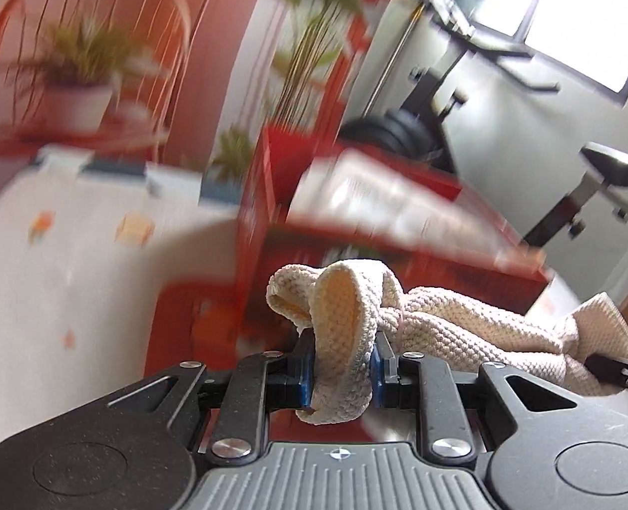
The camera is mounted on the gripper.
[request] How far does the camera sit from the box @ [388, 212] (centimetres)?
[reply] 28.3 centimetres
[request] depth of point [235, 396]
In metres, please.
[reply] 0.080 metres
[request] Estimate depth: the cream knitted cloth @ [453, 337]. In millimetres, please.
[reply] 156 millimetres
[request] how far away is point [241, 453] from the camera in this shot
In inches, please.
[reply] 2.3 inches
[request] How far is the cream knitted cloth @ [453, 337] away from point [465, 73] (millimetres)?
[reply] 1403 millimetres
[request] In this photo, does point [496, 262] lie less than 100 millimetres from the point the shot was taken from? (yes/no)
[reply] no
